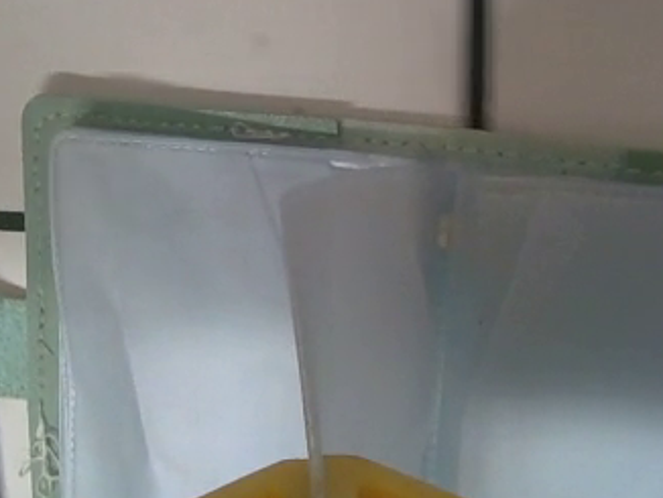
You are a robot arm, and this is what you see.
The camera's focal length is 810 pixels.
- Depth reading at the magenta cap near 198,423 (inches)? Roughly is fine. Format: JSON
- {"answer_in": null}
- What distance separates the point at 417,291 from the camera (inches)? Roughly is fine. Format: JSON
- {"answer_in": 5}
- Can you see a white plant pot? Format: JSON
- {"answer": false}
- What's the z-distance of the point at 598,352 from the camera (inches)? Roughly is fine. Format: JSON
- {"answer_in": 5}
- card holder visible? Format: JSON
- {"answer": true}
